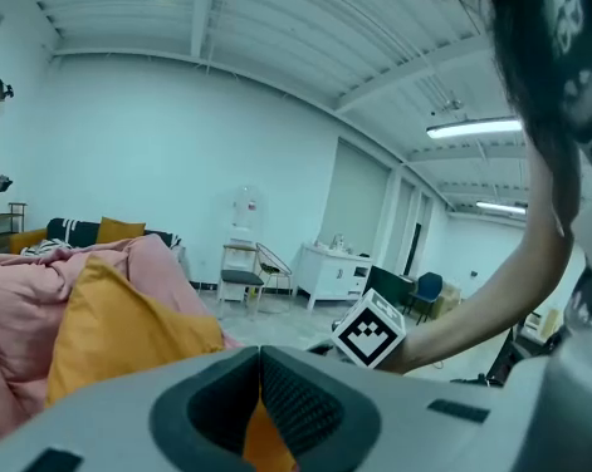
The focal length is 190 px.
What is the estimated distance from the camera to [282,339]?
1.528m

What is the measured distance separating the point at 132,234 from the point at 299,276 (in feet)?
6.996

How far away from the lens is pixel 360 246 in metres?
3.393

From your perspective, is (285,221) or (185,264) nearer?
(185,264)

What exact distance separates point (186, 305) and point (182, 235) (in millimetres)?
1743

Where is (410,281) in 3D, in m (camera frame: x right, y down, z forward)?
(2.047, 0.765, 3.161)

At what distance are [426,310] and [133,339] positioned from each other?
13.100ft

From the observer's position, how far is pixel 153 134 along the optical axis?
1582mm

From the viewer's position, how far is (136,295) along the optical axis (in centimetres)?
25.3

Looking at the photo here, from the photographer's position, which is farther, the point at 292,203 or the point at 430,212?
the point at 430,212

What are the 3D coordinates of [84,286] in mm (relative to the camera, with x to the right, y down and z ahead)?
(-348, 80, 188)

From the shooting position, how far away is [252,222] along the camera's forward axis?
6.833ft

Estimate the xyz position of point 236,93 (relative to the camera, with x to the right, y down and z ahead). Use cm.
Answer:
(-64.1, -177.7, 197.5)

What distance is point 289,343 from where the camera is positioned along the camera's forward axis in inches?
59.09

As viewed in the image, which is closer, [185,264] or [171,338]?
[171,338]

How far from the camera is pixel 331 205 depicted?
291.2 cm

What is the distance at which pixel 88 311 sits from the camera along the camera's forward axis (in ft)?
0.540

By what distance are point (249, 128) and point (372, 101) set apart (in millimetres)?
1692

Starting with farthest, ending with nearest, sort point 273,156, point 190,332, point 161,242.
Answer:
point 273,156
point 161,242
point 190,332

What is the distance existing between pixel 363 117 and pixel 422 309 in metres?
3.399

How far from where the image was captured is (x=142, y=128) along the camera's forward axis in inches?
59.28

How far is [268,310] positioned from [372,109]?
305.6cm

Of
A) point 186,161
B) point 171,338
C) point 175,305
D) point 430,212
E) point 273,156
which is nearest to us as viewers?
point 171,338
